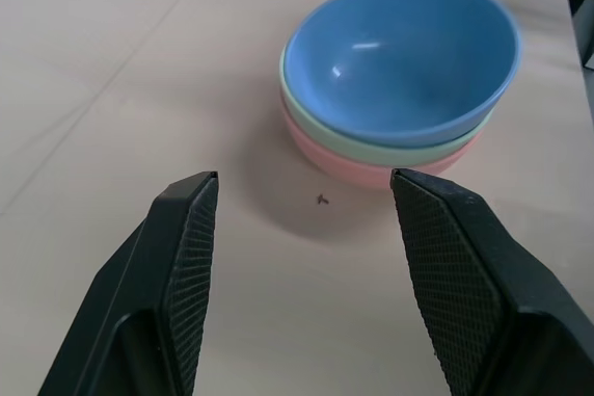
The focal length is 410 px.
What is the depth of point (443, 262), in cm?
7.3
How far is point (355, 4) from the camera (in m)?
0.286
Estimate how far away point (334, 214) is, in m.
0.266
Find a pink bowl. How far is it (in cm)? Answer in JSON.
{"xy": [356, 173], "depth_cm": 24.1}
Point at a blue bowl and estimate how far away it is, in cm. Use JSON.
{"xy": [403, 62], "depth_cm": 29.6}
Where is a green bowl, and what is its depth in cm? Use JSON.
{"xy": [352, 149], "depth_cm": 22.5}
